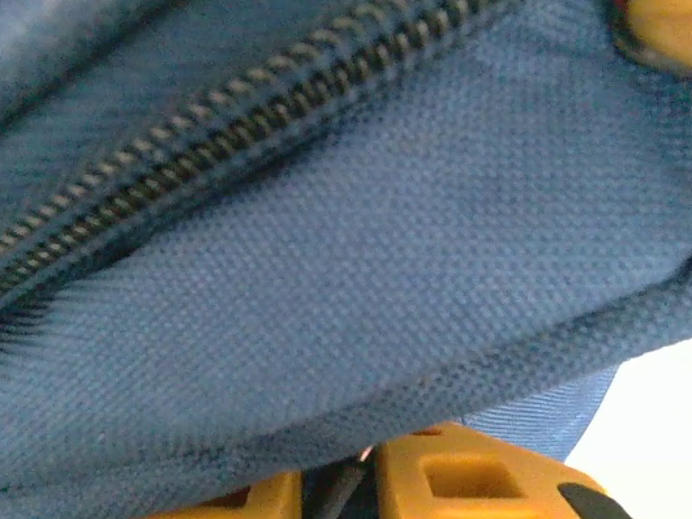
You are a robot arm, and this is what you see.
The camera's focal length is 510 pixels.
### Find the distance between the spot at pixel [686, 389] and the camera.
Approximately 27 cm

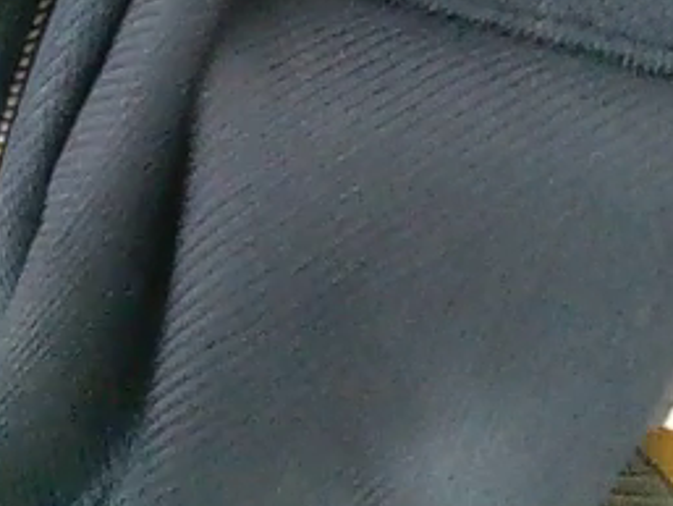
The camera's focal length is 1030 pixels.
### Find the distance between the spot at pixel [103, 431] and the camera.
Approximately 9 cm

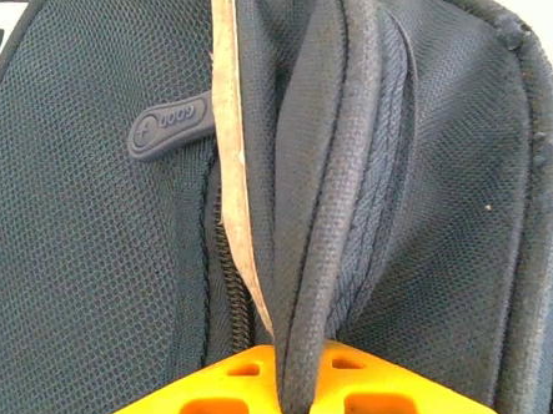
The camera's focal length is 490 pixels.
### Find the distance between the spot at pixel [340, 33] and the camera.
Approximately 8 cm

